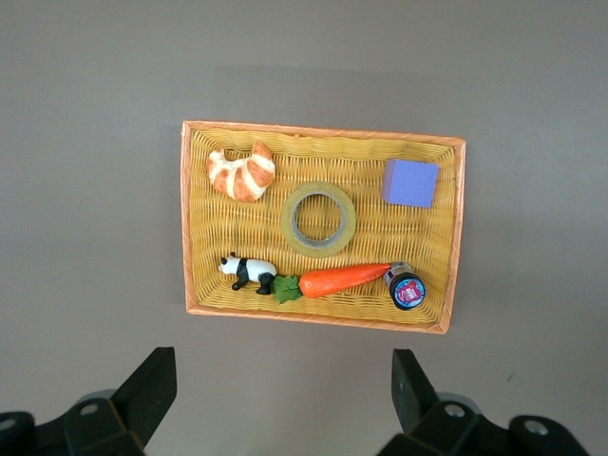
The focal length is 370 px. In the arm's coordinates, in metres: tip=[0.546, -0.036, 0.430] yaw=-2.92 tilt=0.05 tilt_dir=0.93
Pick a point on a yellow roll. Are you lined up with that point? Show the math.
Yellow roll: at (315, 249)
Going straight down, the gripper lands at: (311, 239)
Offset right in the image ≈ 0.007 m
Offset up in the image ≈ -0.012 m
Image right, in the arm's axes = (cos(yaw), sin(yaw)) = (cos(-2.92), sin(-2.92)) = (-0.976, -0.220)
Image up, in the arm's axes = (-sin(yaw), cos(yaw)) = (0.220, -0.976)
Move = offset right × image right + offset up × image up = 0.007 × (-0.976, -0.220) + (-0.012) × (0.220, -0.976) = (-0.009, 0.010) m
Target = tip + move = (0.546, -0.036) + (-0.009, 0.010) = (0.537, -0.026) m
Distance to move = √((-0.009)² + 0.010²) = 0.013 m
Lined up (within 0.02 m)? 0.013 < 0.02, so yes
